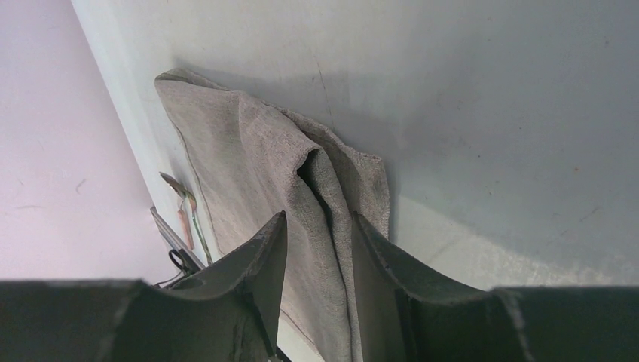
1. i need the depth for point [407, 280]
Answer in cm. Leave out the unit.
7.5
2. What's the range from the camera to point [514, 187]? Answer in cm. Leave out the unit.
10.9
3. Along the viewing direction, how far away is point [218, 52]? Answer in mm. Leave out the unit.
231
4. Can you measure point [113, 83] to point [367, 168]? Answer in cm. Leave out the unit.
59.0
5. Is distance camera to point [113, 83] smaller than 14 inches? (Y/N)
N
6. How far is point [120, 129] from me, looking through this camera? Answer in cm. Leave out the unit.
74.0
